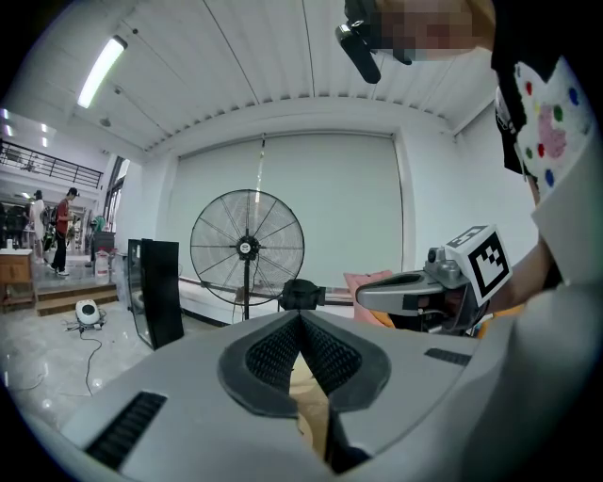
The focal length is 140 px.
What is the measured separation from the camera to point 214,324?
4.928ft

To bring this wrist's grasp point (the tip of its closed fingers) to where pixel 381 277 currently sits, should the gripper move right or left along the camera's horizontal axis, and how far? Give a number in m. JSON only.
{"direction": "right", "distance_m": 0.789}

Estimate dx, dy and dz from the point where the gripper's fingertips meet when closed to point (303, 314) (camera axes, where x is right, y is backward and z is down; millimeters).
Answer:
(-5, 9, 2)

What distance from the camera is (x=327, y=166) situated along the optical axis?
61.89 inches

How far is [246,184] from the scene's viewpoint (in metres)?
1.705

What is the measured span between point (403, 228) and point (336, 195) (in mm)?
870

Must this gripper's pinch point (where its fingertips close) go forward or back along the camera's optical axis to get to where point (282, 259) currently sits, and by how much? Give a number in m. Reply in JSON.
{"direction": "forward", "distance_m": 0.813}

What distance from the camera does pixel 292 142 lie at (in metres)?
1.643

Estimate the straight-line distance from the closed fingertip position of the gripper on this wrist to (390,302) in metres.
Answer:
0.104

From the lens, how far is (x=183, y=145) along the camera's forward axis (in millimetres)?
1704

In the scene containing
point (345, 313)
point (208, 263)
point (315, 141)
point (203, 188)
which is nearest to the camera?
point (208, 263)

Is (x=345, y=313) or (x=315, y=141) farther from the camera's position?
(x=315, y=141)

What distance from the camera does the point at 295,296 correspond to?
137.6cm

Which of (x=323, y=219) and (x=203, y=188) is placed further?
(x=203, y=188)

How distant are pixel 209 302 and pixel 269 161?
195.5cm

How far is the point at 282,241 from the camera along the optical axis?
919 mm

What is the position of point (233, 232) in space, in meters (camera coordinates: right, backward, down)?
(-0.459, -0.924, -0.069)

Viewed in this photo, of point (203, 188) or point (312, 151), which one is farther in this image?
point (203, 188)

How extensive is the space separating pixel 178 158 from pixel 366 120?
3.108 m

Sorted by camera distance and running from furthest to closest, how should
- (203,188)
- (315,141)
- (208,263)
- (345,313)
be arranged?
(203,188), (315,141), (345,313), (208,263)

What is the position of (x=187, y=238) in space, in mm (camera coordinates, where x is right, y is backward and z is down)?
(-1671, -1804, -52)

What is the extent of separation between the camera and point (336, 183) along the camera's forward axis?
155.1cm

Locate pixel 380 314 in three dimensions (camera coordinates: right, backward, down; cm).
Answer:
(54.6, -83.4, 49.8)

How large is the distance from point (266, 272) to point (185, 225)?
1815mm

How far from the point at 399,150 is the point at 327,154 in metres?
0.924

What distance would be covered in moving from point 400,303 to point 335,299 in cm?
157.1

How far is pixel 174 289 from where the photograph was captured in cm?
111.1
